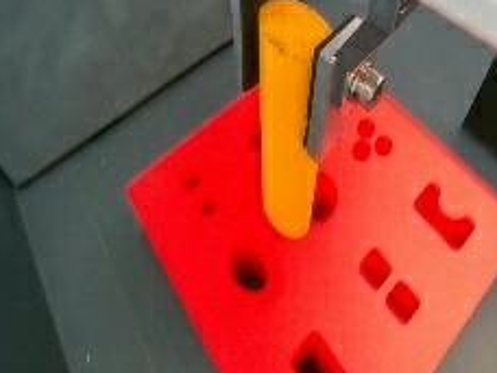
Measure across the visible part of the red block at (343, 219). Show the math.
Real size ≈ 23.0 cm
Edge pixels: (214, 363), (424, 130)
Size in the image = √((424 − 214)² + (363 − 130)²) = 314 px
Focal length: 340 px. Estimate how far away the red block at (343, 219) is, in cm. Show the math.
Depth = focal length × real size / size in the image = 340 × 23.0 / 314 = 24.9 cm
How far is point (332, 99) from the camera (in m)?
0.117
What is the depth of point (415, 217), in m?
0.268
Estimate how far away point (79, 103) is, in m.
0.363
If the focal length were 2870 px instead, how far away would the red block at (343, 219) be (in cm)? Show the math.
Depth = focal length × real size / size in the image = 2870 × 23.0 / 314 = 210.2 cm
